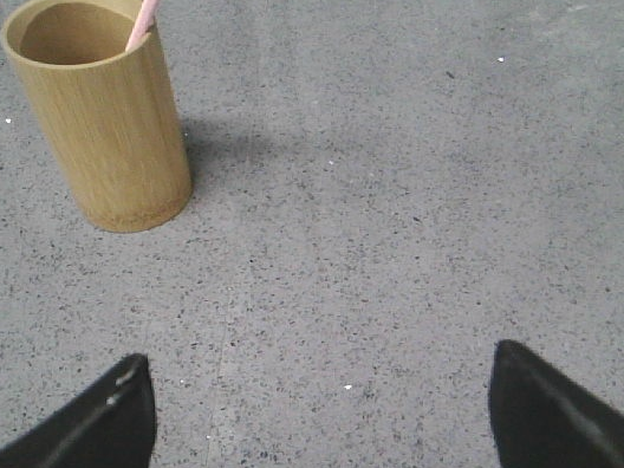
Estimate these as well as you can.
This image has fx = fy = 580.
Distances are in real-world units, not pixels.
**Question:** What is the distance between pixel (64, 105) and pixel (541, 34), measured point to point? Round it. Spell it out.
**Answer:** Forty-three centimetres.

**Question:** Distance of pixel (30, 32) from the lens? Round it. Spell it out.
**Answer:** Thirty-three centimetres.

**Question:** Along the viewing direction, how far away is pixel (174, 379)? Round it. Spell it out.
**Answer:** Thirty-two centimetres.

